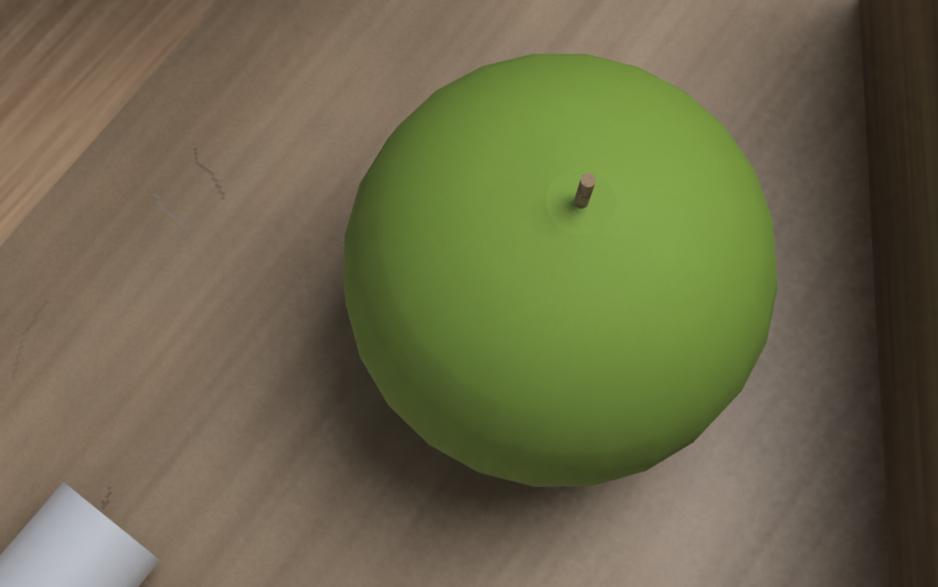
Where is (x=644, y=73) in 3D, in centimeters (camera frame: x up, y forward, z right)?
(4.1, 27.8, 3.2)

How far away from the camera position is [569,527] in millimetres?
316

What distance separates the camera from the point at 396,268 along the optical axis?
264 millimetres

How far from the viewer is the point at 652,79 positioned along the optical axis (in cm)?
27.7

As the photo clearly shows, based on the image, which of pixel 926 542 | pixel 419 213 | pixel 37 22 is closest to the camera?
pixel 419 213

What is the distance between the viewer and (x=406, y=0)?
0.35m

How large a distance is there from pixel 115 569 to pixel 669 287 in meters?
0.12

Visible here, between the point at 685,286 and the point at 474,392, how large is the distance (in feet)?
0.13

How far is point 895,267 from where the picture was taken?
0.32 m

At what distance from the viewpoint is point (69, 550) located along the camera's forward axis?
0.28 meters

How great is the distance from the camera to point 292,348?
324 mm

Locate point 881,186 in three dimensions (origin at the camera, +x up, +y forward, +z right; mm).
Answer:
(23, 331, 91)

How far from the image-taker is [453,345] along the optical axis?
258 millimetres

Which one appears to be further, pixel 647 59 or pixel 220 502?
pixel 647 59

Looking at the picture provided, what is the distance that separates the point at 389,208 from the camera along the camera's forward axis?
0.27m

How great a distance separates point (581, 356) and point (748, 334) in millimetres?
35

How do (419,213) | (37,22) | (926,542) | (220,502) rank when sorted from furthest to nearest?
1. (37,22)
2. (220,502)
3. (926,542)
4. (419,213)

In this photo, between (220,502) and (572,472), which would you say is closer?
(572,472)

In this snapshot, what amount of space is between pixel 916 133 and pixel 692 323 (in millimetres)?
84

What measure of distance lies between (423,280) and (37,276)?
0.11 meters

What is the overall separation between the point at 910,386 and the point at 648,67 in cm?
9.5

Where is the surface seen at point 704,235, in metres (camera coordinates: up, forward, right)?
(0.010, 0.259, 0.041)

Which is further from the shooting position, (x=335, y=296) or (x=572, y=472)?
(x=335, y=296)
